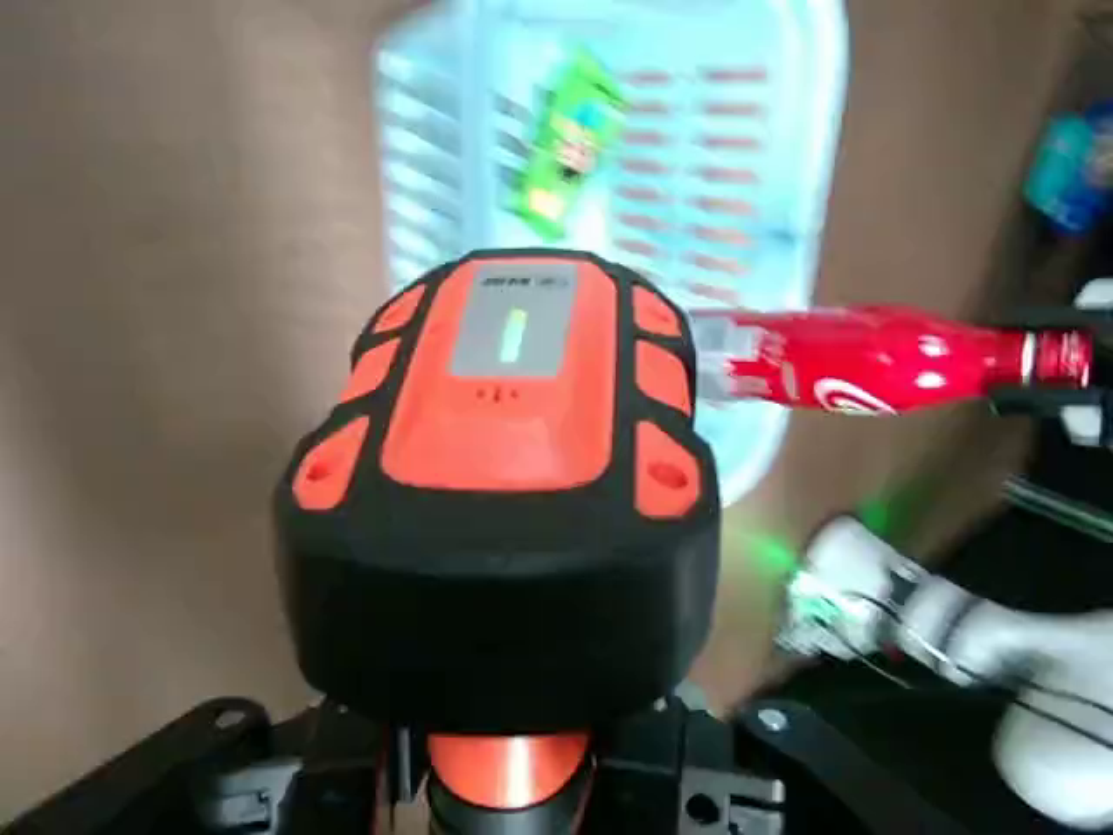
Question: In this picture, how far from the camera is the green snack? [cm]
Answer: approx. 47.3cm

